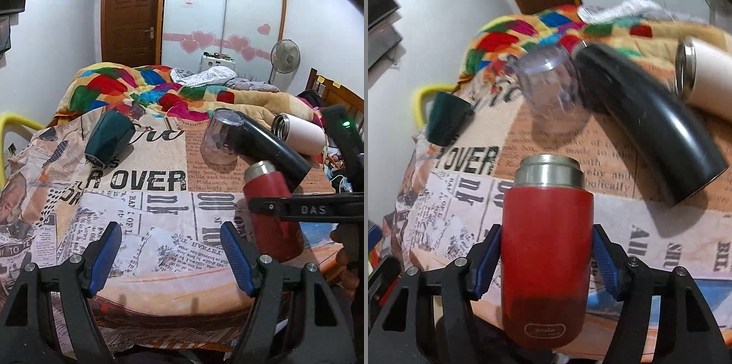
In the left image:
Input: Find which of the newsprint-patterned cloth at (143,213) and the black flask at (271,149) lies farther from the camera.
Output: The black flask
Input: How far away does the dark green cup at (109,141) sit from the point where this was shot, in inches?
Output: 10.1 inches
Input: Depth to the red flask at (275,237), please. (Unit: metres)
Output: 0.163 metres
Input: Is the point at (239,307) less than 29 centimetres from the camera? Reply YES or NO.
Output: YES
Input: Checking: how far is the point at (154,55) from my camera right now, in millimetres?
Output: 2052 millimetres
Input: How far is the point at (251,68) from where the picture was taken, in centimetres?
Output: 172.2 centimetres
